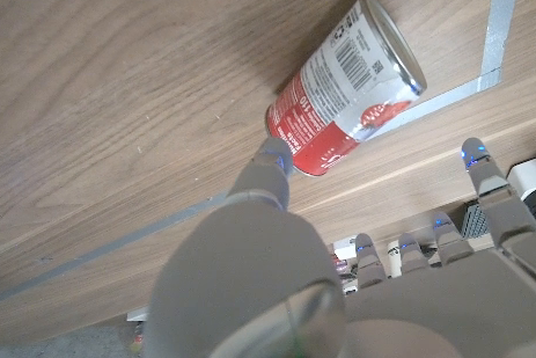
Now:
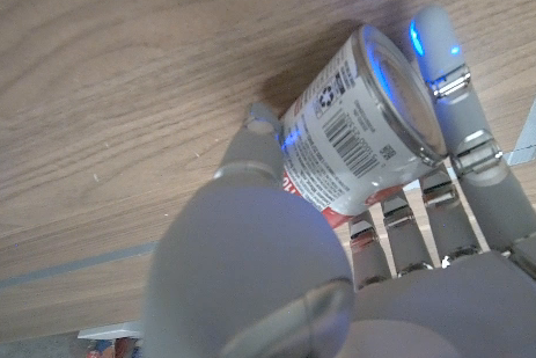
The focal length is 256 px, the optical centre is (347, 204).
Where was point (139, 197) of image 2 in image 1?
[174, 164]
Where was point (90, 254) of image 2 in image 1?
[136, 227]
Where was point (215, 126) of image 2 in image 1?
[230, 88]
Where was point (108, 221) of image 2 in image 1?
[150, 192]
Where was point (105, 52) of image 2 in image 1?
[145, 35]
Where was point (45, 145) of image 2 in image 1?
[102, 124]
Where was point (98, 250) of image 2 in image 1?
[143, 223]
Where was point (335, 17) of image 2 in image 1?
out of view
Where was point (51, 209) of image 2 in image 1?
[105, 184]
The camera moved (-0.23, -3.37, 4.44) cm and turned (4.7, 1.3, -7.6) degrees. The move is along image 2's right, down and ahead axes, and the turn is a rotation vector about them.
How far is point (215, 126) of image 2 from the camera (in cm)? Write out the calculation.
Match in image 1: (230, 88)
Lens distortion: small, but non-square pixels can throw off triangulation
Depth ≈ 16.3 cm
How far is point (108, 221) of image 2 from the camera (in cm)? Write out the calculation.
Match in image 1: (150, 192)
Lens distortion: small
Corrected for the turn = (150, 192) rotated by (-4.7, -1.3, 7.6) degrees = (144, 186)
Parallax in x = 144 − 108 = 36 px
Pixels from centre = 144 − 347 = -203 px
Depth = (focal length × move right − pixels from centre × move ahead) / parallax = (256 × (-0.23) − (-203) × 4.44) / 36 = (-58.88 − (-901.32)) / 36 = 842.44 / 36 = 23.4 cm
